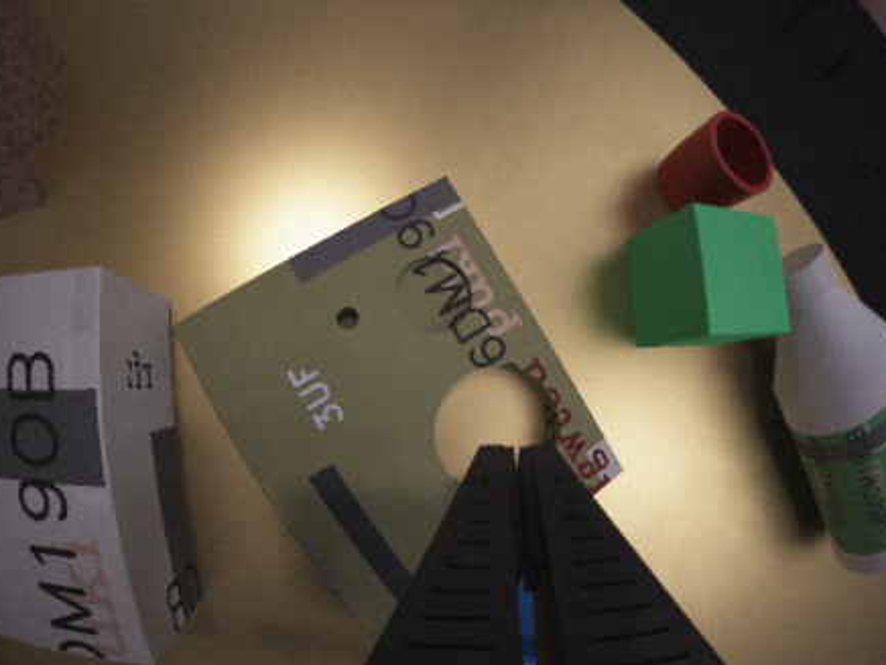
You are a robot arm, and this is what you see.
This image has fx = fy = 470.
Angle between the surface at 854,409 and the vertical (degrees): 39
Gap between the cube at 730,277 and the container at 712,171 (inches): 0.4
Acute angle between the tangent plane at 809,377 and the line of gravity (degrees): 8
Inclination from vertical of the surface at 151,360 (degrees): 0
